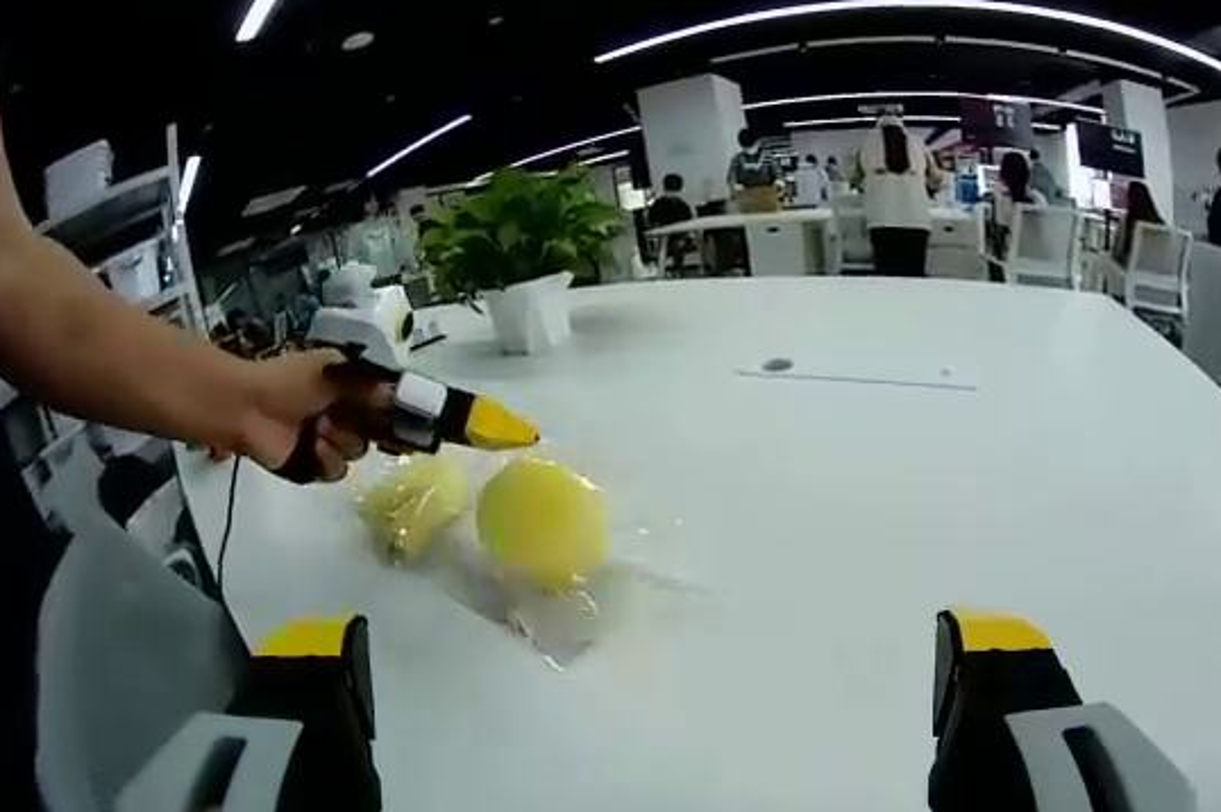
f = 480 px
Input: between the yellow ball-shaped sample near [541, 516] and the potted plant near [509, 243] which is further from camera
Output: The potted plant, by depth.
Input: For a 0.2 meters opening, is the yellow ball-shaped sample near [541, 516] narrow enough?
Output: yes
